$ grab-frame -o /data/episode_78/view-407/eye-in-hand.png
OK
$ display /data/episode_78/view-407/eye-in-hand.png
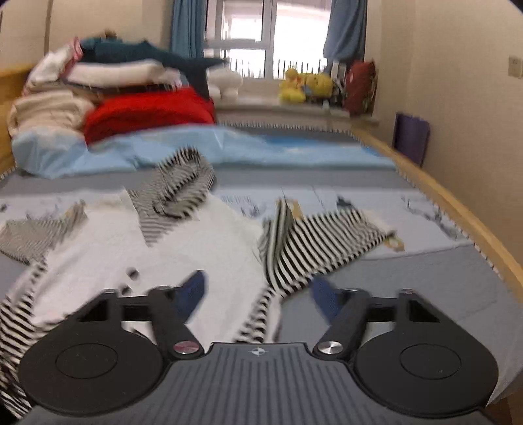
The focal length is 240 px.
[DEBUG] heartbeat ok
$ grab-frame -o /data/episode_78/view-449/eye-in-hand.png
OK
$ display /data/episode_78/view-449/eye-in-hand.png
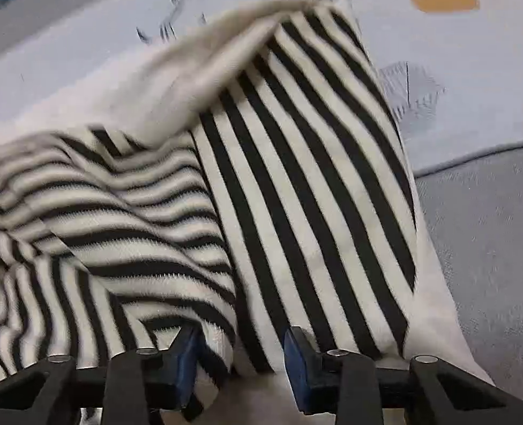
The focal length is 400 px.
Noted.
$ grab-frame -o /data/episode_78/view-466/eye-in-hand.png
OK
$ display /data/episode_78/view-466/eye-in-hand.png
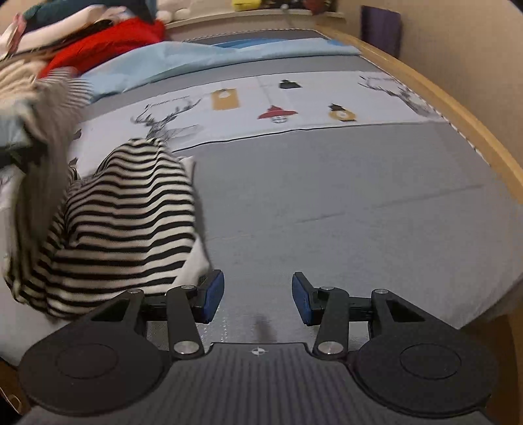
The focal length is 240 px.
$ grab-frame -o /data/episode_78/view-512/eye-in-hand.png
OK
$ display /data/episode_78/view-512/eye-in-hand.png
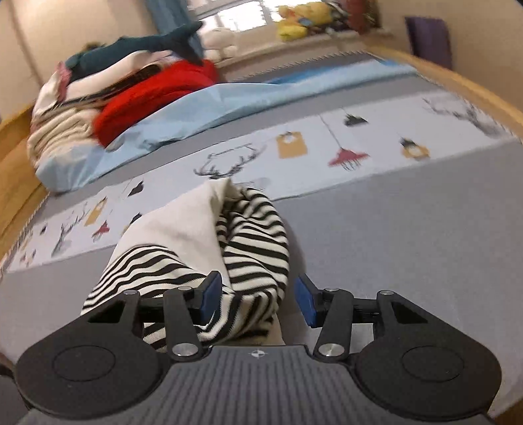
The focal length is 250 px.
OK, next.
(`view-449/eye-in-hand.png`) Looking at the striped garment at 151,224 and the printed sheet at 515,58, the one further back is the printed sheet.
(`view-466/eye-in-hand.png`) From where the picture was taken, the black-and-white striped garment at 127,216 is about 26.8 cm away.
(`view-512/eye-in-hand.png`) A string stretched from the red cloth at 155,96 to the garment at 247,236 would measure 83.3 cm.
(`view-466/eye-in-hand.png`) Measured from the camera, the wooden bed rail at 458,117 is 40.5 cm away.
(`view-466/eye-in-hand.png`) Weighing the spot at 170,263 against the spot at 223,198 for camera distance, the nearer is the spot at 170,263.
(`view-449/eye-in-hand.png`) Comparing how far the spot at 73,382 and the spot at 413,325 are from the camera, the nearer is the spot at 73,382.
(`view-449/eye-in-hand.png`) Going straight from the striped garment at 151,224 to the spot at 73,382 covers 11.4 cm.
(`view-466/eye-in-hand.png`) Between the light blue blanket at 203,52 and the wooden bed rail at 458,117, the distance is 83.1 cm.
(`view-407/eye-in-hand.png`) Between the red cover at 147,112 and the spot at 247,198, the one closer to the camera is the spot at 247,198.
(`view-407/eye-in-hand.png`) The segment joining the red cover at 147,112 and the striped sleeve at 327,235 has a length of 78.1 cm.
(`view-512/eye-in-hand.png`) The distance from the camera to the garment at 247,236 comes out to 26.2 cm.
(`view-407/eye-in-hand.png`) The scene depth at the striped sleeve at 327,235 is 52.4 cm.
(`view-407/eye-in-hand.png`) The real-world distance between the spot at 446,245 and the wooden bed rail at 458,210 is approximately 20.1 cm.
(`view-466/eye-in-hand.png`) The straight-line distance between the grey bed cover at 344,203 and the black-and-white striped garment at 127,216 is 27.5 cm.
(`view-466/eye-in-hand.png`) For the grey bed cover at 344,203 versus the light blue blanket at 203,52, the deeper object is the light blue blanket.
